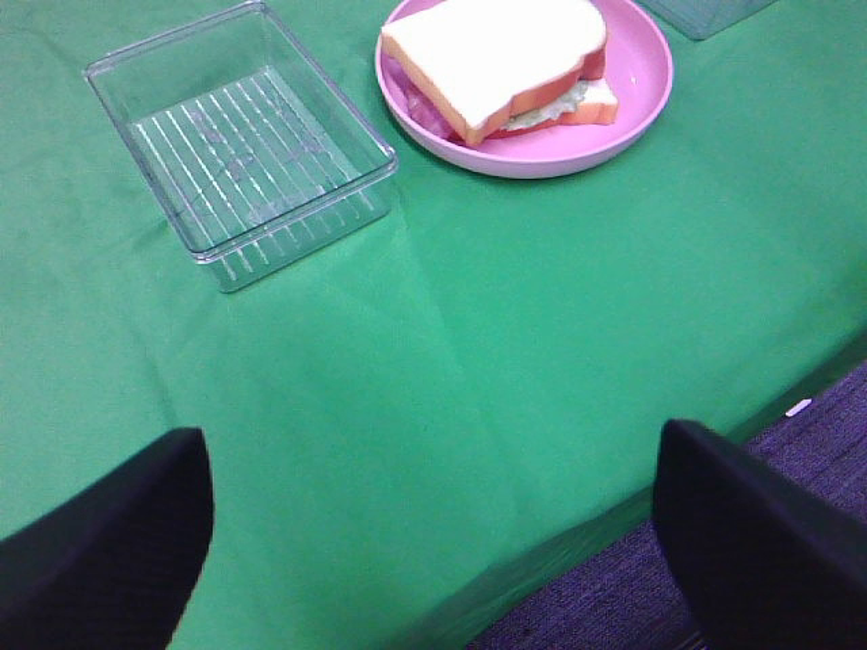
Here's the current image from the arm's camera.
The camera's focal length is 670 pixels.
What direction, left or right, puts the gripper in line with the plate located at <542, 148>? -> right
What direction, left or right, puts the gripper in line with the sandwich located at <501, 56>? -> right
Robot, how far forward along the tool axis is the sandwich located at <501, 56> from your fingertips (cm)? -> roughly 39.0 cm
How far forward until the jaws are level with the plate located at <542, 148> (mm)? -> roughly 369 mm
